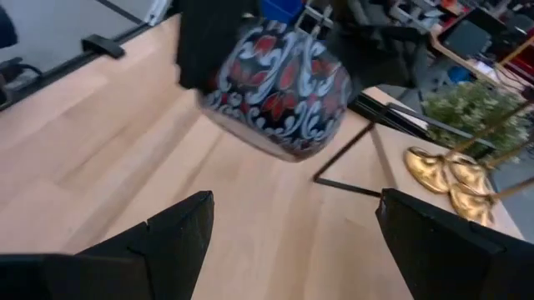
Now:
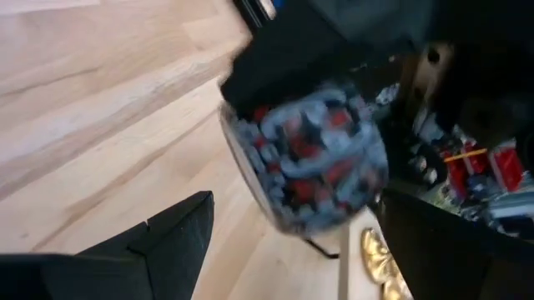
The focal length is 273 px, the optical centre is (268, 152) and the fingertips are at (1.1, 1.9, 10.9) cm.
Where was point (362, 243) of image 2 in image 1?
[407, 164]
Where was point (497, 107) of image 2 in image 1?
out of view
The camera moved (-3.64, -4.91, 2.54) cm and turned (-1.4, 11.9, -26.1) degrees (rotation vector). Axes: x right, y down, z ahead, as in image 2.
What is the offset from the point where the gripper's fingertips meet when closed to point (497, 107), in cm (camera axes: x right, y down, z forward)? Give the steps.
Same point in image 1: out of view, so can't triangulate
Depth by eye ≈ 9.7 cm
Right of the camera = (x - centre x) × depth / focal length = (497 - 268) × 9.7 / 273 = 8.1 cm
Down from the camera = (y - centre y) × depth / focal length = (107 - 152) × 9.7 / 273 = -1.6 cm
Offset = (right, down, depth) - fingertips = (8.1, -1.6, 9.7) - (1.1, 1.9, 10.9) = (7.0, -3.5, -1.2) cm
Between the fingers? no
